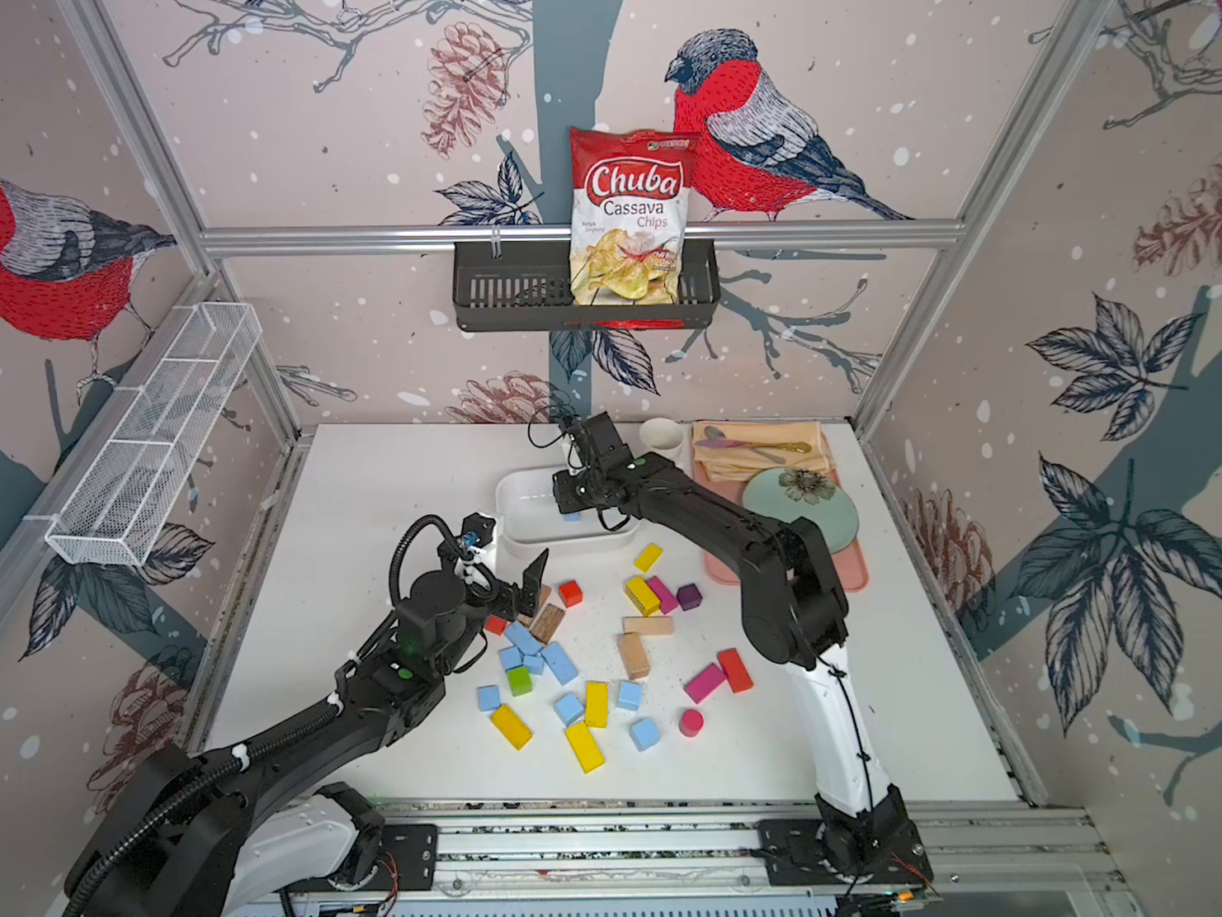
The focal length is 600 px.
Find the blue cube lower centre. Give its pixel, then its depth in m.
(568, 706), 0.855 m
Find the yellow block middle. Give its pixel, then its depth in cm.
(597, 698), 86.9 cm
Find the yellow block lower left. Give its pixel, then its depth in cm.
(509, 725), 84.8 cm
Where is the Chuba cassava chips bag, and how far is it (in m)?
(629, 189), 0.838 m
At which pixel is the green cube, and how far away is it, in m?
(519, 679), 0.879 m
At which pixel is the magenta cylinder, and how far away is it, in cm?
(691, 720), 83.2 cm
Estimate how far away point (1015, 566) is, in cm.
87.7
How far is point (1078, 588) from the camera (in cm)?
77.8
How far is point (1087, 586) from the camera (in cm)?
76.5
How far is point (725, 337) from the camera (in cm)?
112.0
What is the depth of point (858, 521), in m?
1.059
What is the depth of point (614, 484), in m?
0.756
